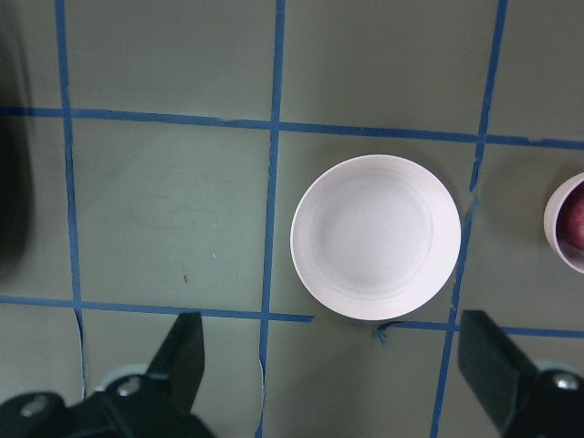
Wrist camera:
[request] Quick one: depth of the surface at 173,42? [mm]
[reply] 467 mm
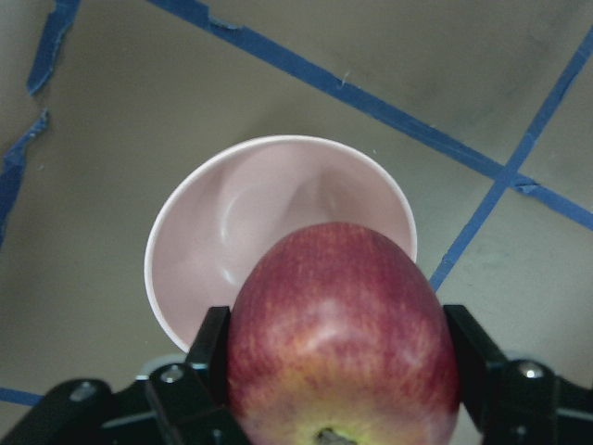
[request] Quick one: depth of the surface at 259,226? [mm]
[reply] 237 mm
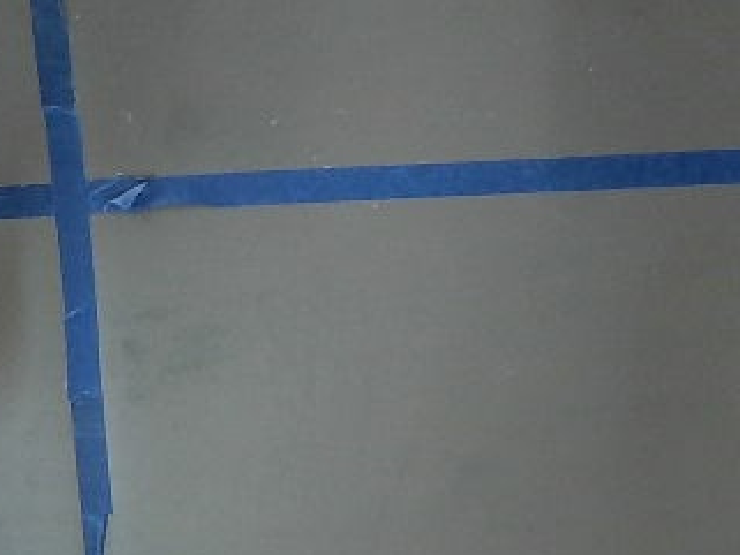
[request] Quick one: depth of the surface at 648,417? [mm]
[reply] 327 mm
